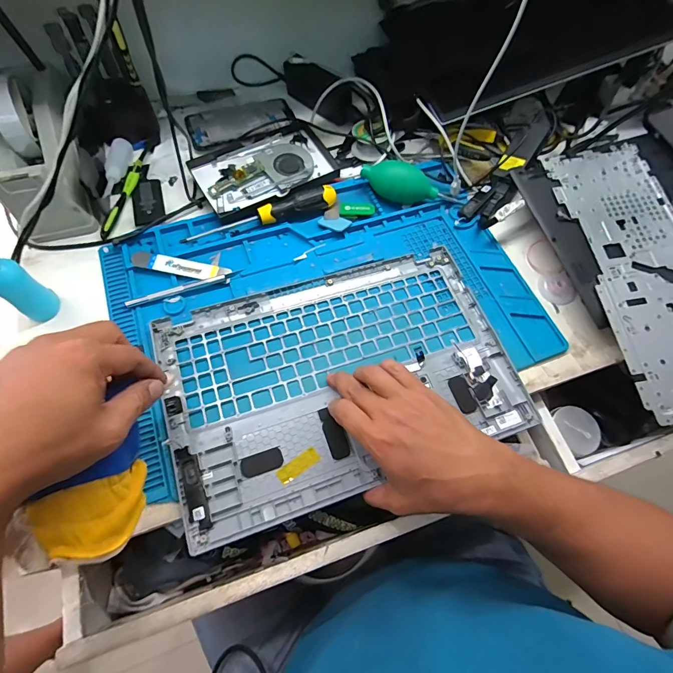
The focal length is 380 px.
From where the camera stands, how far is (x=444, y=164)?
0.517m

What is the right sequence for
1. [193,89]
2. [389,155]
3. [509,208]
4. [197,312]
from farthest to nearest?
[193,89] > [389,155] > [509,208] > [197,312]

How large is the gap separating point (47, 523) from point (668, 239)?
2.186 ft

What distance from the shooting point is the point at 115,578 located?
39.8 cm

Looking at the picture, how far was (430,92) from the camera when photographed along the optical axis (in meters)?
0.674

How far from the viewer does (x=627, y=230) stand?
1.508 feet

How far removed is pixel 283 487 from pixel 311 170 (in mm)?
399

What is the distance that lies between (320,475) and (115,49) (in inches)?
21.60

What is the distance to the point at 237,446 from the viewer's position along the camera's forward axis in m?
0.367

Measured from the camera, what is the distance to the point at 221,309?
0.426 metres

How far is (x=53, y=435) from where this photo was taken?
0.728ft

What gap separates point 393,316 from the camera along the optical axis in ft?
1.450

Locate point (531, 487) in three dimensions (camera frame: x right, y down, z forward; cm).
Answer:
(15.1, 11.7, 29.3)

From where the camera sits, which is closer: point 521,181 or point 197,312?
point 197,312

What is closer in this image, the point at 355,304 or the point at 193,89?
the point at 355,304

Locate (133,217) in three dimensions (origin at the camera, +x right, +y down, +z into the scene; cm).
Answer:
(-26.0, -15.3, 48.5)

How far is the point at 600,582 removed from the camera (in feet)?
1.041

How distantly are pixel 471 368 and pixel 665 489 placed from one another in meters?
1.218

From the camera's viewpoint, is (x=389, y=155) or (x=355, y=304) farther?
(x=389, y=155)

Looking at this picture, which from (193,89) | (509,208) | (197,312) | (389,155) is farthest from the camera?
(193,89)

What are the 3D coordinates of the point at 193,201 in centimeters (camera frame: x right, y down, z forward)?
(-19.0, -17.9, 50.1)

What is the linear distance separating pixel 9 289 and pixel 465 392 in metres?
0.472

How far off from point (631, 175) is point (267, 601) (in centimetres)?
71.7
